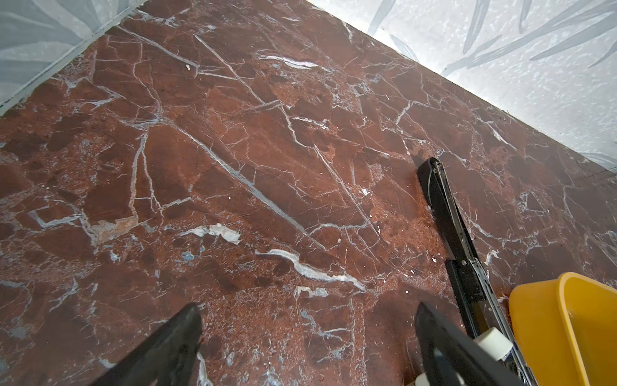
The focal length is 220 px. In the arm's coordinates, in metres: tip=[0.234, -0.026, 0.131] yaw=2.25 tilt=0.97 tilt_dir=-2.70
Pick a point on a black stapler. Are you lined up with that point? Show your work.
Black stapler: pixel (446, 204)
Spot straight below the gripper: (262, 312)
Offset right in the image ~ 0.237 m
Offset up in the image ~ 0.120 m
Image right, in the arm's axes = (cos(yaw), sin(yaw)) = (cos(2.25), sin(2.25)) = (-0.628, 0.778)
Image up, in the arm's axes = (-sin(yaw), cos(yaw)) = (-0.778, -0.628)
Move = offset right * image right + offset up * image up = 0.237 * (-0.628, 0.778) + 0.120 * (-0.778, -0.628) = (-0.242, 0.109) m
New position = tip + move = (0.234, -0.026) + (-0.242, 0.109) = (-0.008, 0.083) m
Length of the move = sqrt((-0.242)**2 + 0.109**2) = 0.265 m
Lined up (within 0.02 m)? 0.265 >= 0.02, so no
